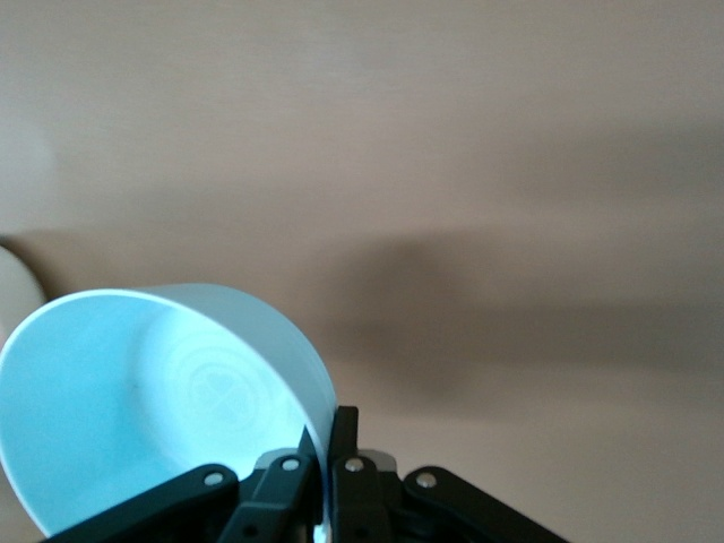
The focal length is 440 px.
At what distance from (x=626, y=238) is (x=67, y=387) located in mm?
252

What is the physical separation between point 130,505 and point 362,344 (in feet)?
0.62

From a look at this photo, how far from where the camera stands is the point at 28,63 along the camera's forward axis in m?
0.28

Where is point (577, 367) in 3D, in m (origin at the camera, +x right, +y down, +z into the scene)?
(0.119, 0.053, 0.245)

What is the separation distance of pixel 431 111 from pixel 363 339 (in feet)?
0.47

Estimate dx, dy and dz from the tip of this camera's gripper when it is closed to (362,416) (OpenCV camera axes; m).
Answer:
(0.009, 0.040, 0.138)

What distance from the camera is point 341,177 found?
0.813 feet

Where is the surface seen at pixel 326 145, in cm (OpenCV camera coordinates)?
(-2.1, -7.1, 24.4)

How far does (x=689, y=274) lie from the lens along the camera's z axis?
21.1 centimetres

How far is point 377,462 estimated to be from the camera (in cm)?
12.9

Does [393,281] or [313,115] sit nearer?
[313,115]

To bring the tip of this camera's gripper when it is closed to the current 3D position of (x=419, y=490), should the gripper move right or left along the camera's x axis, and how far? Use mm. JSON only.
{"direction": "right", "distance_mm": 24}

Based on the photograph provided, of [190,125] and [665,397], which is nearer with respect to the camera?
[665,397]

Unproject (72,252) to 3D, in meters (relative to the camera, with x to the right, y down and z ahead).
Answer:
(-0.224, -0.016, 0.333)

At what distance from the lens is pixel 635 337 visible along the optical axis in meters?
0.23

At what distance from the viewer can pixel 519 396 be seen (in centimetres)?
26.2

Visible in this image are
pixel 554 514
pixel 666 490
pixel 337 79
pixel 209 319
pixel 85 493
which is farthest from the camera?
pixel 554 514

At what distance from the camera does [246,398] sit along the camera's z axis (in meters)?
0.17

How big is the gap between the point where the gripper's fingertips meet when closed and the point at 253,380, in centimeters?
3.7

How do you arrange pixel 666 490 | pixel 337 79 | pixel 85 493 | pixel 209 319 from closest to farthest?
pixel 209 319, pixel 85 493, pixel 337 79, pixel 666 490

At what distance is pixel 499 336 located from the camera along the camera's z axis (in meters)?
0.25

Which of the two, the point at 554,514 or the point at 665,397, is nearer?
the point at 665,397

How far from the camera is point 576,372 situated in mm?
246

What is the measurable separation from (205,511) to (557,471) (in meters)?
0.24

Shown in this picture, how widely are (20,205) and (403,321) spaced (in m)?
0.30

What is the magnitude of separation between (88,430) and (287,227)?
5.80 inches

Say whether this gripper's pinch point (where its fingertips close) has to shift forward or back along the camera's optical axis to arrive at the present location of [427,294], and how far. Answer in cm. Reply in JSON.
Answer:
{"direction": "forward", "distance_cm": 9.3}
